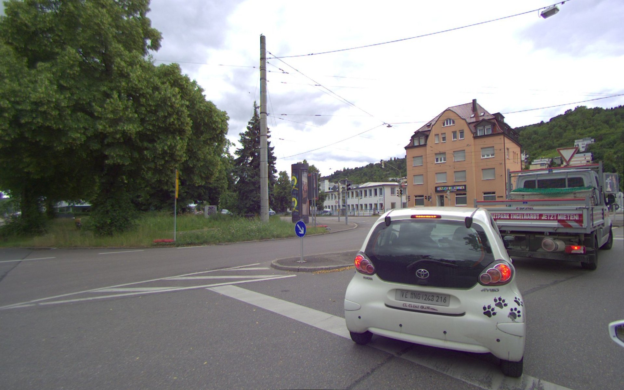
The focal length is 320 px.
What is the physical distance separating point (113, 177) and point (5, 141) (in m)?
4.58

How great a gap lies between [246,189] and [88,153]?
634 inches

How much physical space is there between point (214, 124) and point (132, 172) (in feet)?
17.4

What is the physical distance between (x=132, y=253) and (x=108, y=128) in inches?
241

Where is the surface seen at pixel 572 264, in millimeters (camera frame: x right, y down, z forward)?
(5658, 1420, 7016)

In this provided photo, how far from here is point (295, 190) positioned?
1048 inches

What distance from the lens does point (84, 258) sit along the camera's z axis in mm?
9852

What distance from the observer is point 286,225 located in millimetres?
18489

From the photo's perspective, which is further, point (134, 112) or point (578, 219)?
point (134, 112)

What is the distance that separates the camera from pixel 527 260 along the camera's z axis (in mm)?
7911

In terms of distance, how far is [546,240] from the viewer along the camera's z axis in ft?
22.4

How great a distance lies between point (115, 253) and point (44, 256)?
1985 millimetres

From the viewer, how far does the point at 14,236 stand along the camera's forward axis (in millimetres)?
19989

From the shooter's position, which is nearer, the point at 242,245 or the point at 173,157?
the point at 242,245

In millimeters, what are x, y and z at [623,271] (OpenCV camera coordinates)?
(6336, 1459, 6561)

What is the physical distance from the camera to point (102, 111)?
14.0 metres

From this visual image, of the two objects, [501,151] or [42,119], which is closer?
[42,119]

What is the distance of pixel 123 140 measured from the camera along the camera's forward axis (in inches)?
615

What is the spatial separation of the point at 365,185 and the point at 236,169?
50.4 m

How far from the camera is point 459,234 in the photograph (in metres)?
3.09

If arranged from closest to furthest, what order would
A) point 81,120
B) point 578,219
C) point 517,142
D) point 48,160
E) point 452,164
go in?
point 578,219 < point 81,120 < point 48,160 < point 452,164 < point 517,142

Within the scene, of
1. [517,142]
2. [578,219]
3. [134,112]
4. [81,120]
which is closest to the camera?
[578,219]

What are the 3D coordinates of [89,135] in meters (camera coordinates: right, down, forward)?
(-10.33, -2.75, 14.71)
